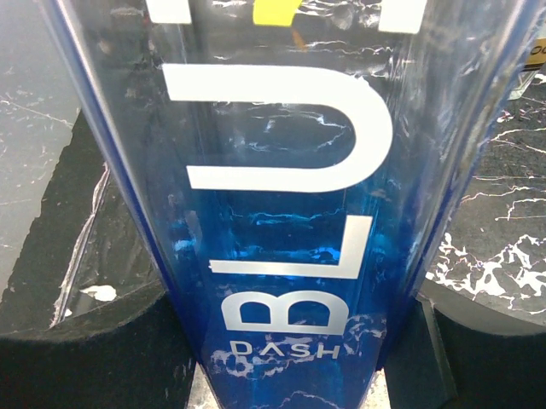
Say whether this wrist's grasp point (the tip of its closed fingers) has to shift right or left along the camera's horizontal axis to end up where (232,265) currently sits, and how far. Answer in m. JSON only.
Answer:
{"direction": "left", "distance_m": 0.017}

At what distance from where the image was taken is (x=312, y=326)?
9.0cm

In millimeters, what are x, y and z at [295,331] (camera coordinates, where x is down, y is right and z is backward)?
(32, 6, -92)

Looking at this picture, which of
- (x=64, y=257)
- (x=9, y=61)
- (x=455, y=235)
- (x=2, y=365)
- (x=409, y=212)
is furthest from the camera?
(x=9, y=61)

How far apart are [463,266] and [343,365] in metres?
0.23

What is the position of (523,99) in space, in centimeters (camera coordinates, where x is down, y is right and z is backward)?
(-10.9, 25.9, -36.3)

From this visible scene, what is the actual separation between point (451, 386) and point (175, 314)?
0.218 ft

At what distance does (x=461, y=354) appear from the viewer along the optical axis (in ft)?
0.21

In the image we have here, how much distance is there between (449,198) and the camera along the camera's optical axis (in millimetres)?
66

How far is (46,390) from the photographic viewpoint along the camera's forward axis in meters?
0.06

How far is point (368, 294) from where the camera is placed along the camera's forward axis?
0.08 m

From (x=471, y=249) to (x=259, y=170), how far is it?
0.951ft

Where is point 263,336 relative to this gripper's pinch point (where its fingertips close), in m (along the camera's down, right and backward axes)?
(0.013, -0.011, 0.054)

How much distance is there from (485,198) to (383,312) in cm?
28.2

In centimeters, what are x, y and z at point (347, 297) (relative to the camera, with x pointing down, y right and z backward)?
(2.1, 1.7, -8.3)

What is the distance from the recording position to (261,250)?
75 millimetres

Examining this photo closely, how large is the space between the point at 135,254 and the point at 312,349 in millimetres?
265

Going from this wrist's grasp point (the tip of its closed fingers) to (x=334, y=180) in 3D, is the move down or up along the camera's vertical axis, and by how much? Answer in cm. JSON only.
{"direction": "up", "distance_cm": 2.5}

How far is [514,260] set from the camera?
28.7cm

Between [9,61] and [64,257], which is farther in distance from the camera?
[9,61]

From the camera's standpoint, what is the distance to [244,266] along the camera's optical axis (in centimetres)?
7.8

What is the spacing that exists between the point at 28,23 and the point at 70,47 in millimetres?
565

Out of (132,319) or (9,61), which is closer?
(132,319)

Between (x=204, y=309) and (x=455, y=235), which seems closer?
(x=204, y=309)

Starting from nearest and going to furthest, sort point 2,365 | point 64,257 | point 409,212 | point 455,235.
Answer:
point 2,365 < point 409,212 < point 455,235 < point 64,257

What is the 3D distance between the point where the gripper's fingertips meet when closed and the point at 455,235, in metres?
0.21

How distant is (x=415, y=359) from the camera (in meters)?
0.09
